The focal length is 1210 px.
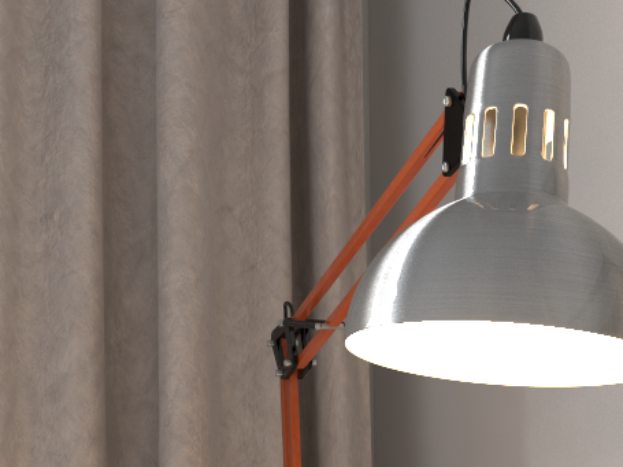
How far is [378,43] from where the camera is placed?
1407 millimetres

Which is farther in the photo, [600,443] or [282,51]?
[282,51]

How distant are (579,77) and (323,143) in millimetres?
325

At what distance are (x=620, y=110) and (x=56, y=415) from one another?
23.3 inches

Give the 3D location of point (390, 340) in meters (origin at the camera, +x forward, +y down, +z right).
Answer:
(0.71, 0.06, 0.05)

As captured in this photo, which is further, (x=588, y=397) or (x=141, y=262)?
(x=141, y=262)

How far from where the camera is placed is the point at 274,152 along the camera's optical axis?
1.25 m

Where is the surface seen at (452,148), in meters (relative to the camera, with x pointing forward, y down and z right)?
(0.76, -0.05, 0.09)

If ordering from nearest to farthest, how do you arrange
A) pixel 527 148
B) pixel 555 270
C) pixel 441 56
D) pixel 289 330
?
1. pixel 555 270
2. pixel 527 148
3. pixel 289 330
4. pixel 441 56

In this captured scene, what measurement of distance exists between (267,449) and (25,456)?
243 millimetres

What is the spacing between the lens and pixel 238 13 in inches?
50.7

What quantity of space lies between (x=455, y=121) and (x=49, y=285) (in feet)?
1.84

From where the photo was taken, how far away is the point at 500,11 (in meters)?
1.13

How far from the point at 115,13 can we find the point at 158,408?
1.37 feet

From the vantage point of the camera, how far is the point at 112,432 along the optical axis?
1231mm

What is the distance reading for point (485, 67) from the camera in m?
0.68

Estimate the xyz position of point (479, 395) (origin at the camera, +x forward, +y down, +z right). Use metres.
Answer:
(1.15, 0.15, 0.16)

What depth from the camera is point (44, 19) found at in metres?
1.22

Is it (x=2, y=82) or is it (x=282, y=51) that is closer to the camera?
(x=2, y=82)

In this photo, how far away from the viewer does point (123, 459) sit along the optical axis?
4.07 ft

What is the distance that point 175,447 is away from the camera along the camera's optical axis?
1.14 meters

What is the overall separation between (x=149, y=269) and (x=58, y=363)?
15 centimetres

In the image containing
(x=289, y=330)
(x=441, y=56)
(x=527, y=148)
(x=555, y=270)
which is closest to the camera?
(x=555, y=270)
